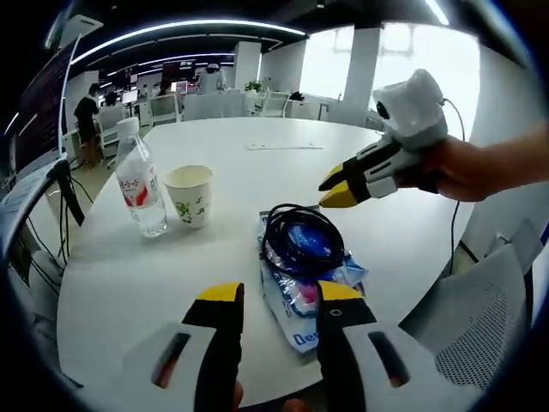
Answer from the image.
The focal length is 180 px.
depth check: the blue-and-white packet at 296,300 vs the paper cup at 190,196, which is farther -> the paper cup
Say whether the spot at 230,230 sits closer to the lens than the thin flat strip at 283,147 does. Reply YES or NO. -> YES
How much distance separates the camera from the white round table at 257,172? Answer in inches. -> about 17.0in
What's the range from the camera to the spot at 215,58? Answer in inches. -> about 165.4in
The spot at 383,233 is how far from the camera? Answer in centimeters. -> about 30.1cm
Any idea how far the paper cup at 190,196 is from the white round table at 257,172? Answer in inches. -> about 9.2in
